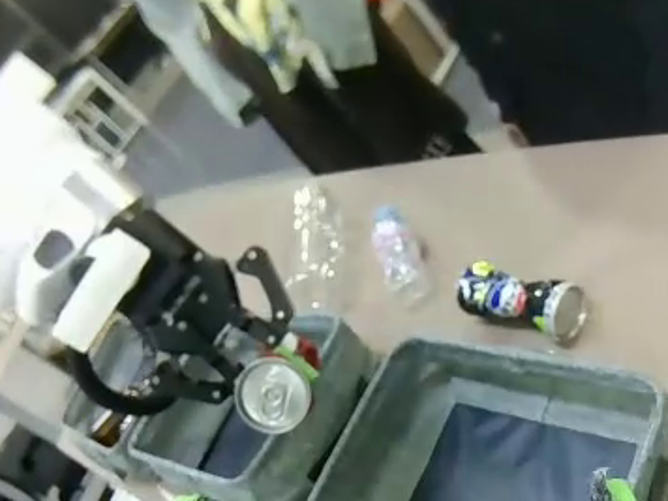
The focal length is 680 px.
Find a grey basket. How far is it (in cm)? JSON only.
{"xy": [368, 483], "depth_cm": 66.2}
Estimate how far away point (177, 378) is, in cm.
49.9
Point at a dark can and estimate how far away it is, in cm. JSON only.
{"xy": [552, 304], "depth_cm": 61.3}
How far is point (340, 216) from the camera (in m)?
1.016
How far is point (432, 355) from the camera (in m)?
0.660
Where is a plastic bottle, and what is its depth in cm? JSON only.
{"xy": [393, 239], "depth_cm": 82.1}
